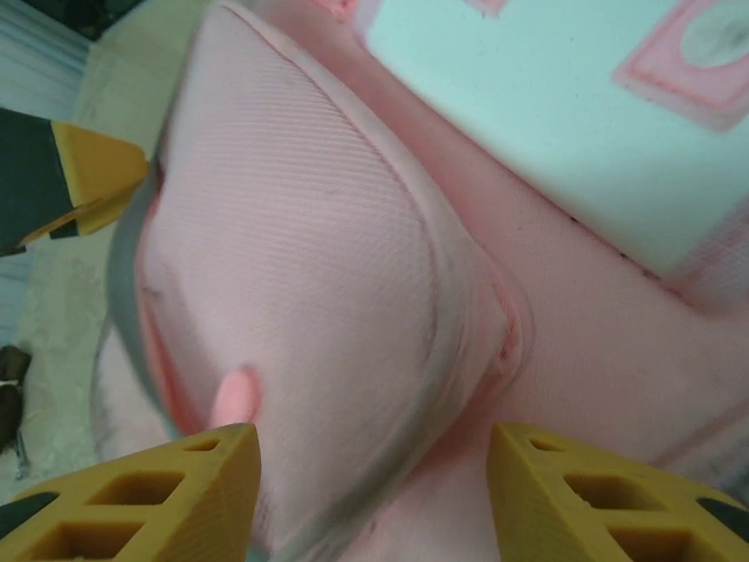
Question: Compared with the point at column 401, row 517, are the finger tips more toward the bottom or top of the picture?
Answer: The finger tips are closer to the top edge than the point at column 401, row 517.

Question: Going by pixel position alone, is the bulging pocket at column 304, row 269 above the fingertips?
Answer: Yes.

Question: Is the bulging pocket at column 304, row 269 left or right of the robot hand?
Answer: Left.

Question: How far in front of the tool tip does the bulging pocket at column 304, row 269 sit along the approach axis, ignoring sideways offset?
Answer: Something like 3.9 cm.

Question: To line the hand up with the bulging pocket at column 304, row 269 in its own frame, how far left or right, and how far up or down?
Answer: You'd move 2.0 cm to the left and 2.3 cm up.

